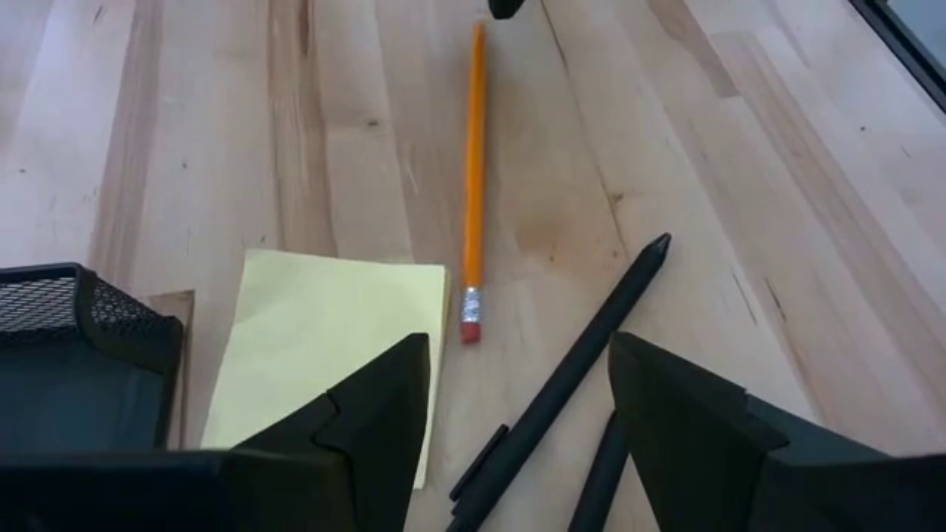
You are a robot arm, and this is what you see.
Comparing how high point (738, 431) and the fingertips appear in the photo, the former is lower.
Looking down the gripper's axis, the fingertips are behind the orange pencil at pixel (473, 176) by 12.0 cm.
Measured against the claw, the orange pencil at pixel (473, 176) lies left.
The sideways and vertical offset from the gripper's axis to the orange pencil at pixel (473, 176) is 1.2 cm to the left and 2.2 cm up.
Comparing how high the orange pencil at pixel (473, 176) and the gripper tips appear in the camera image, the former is higher.
